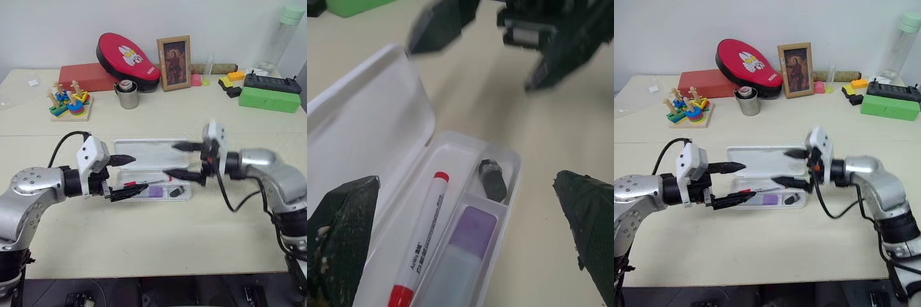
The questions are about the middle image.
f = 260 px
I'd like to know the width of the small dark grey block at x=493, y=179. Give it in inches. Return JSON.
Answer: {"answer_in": 0.7}
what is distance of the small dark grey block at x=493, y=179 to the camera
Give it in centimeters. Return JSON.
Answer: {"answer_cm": 22.8}
